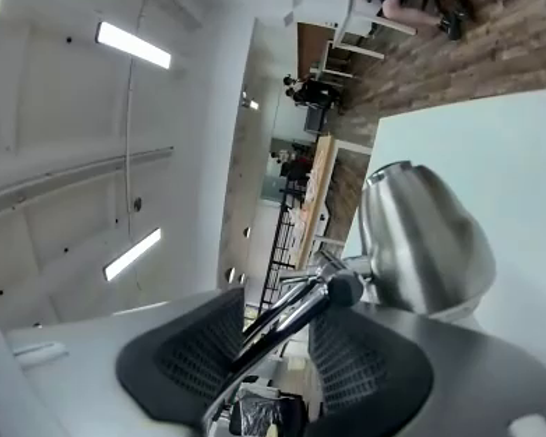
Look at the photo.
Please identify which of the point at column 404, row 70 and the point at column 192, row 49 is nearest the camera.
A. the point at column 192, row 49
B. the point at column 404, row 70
B
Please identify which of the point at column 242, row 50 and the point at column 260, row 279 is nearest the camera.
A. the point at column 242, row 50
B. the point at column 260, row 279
A
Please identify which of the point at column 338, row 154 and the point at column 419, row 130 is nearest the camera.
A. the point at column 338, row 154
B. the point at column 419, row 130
B
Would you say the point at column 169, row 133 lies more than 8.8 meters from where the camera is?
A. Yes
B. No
B
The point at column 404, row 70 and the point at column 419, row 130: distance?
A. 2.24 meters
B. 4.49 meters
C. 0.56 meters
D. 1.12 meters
A
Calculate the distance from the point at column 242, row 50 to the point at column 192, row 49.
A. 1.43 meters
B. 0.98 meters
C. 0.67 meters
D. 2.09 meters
B
